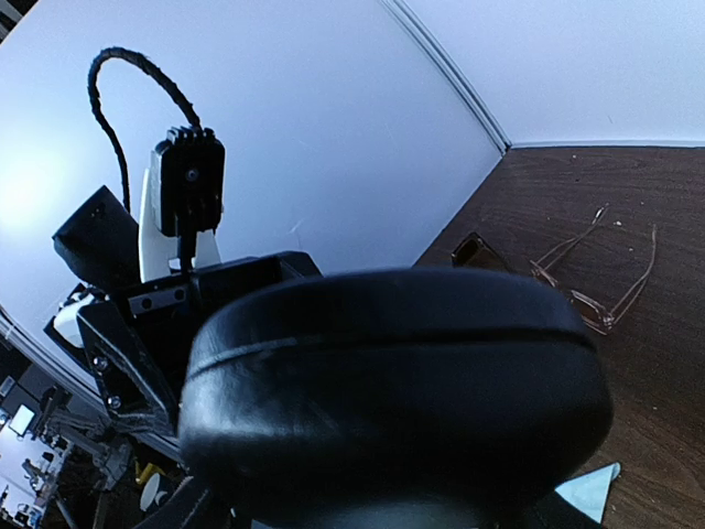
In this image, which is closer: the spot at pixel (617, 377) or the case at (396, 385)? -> case at (396, 385)
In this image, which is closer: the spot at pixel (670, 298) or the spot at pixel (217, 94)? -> spot at pixel (670, 298)
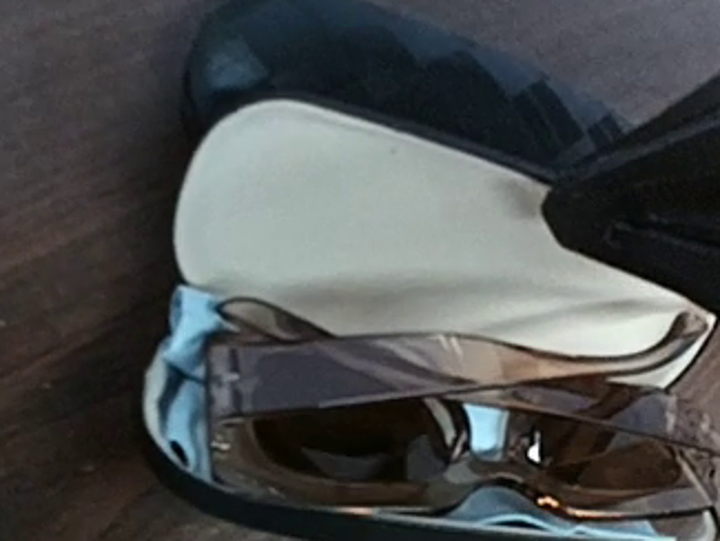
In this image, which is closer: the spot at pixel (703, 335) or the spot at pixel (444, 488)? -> spot at pixel (444, 488)
